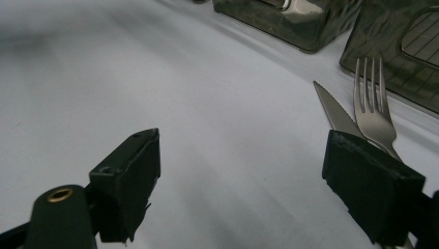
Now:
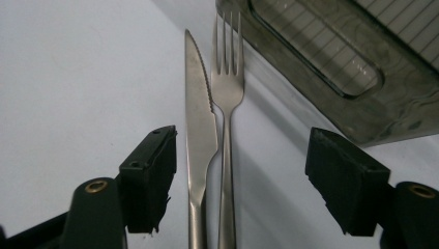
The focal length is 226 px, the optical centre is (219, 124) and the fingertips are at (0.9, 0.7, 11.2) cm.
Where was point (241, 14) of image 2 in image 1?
[383, 62]
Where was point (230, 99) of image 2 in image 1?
[384, 134]
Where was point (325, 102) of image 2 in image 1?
out of view
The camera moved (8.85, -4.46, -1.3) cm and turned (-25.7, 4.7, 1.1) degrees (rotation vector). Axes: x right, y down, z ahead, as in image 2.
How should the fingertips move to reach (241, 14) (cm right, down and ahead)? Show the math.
Same point in image 1: (383, 62)
Lens distortion: small
With the camera's turn undone = (383, 62) rotated by (25.7, -4.7, -1.1) degrees = (392, -68)
Disparity in x = 392 - 241 = 151 px
Pixels from centre = 392 - 219 = 173 px
Depth = (focal length · move right - pixels from centre · move ahead) / disparity = (226 · 8.85 - 173 · (-1.3)) / 151 = (2000.1 - (-224.9)) / 151 = 2225 / 151 = 14.7 cm
Right of the camera = (x - centre x) · depth / focal length = (241 - 219) · 14.7 / 226 = 1.4 cm
Down from the camera = (y - centre y) · depth / focal length = (14 - 124) · 14.7 / 226 = -7.2 cm
From the fingertips = (right, down, depth) - fingertips = (1.4, -7.2, 14.7) - (0.9, 0.7, 11.2) = (0.5, -7.9, 3.5) cm
Is that point where the fingertips would close? no
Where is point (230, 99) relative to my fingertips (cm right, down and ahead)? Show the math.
Same point in image 1: (384, 134)
Lens distortion: small
With the camera's turn undone = (384, 134) rotated by (25.7, -4.7, -1.1) degrees = (369, 27)
Disparity in x = 369 - 230 = 139 px
Pixels from centre = 369 - 219 = 150 px
Depth = (focal length · move right - pixels from centre · move ahead) / disparity = (226 · 8.85 - 150 · (-1.3)) / 139 = (2000.1 - (-195)) / 139 = 2195.1 / 139 = 15.8 cm
Right of the camera = (x - centre x) · depth / focal length = (230 - 219) · 15.8 / 226 = 0.8 cm
Down from the camera = (y - centre y) · depth / focal length = (99 - 124) · 15.8 / 226 = -1.7 cm
From the fingertips = (right, down, depth) - fingertips = (0.8, -1.7, 15.8) - (0.9, 0.7, 11.2) = (-0.1, -2.4, 4.6) cm
Is that point where the fingertips would close? no
